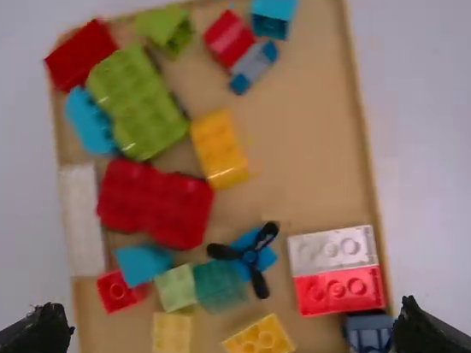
- If something is placed just right of the light green block @ (x=175, y=285) in the picture, is it on the side of the light green block @ (x=175, y=285) that faces the small yellow block @ (x=263, y=343)? Answer in JSON.
- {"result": "yes"}
- If the centre marker had to be moved to sit on the red block @ (x=141, y=199), should the marker go right or left? Answer in JSON.
- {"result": "left"}
- Tearing strips off a print of this image starting at its top, which of the small yellow block @ (x=263, y=343) or the light green block @ (x=175, y=285) is torn away first? Answer in JSON.
- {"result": "the light green block"}
- Suppose a gust pushed the small yellow block @ (x=263, y=343) rightward in the camera's view. Would that bring it nearer to the red block @ (x=141, y=199) side to side? Answer in JSON.
- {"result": "no"}
- Cropping slivers off the image's upper edge, which object is lost sooner, the light green block @ (x=175, y=285) or the small yellow block @ (x=263, y=343)? Answer in JSON.
- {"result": "the light green block"}
